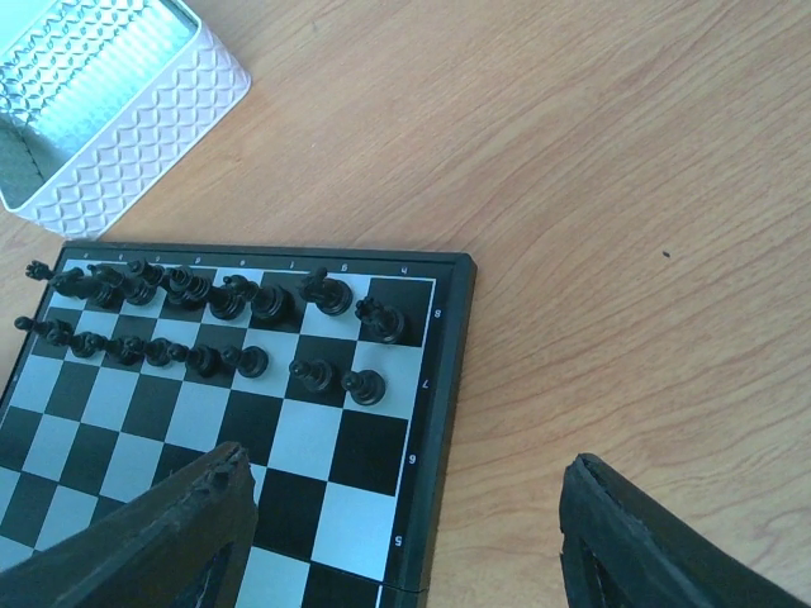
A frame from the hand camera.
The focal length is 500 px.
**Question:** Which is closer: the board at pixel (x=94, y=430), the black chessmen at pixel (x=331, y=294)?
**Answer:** black chessmen

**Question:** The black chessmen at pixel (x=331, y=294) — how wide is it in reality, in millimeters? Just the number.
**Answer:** 15

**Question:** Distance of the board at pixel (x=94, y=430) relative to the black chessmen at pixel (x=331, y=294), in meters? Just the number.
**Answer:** 0.158

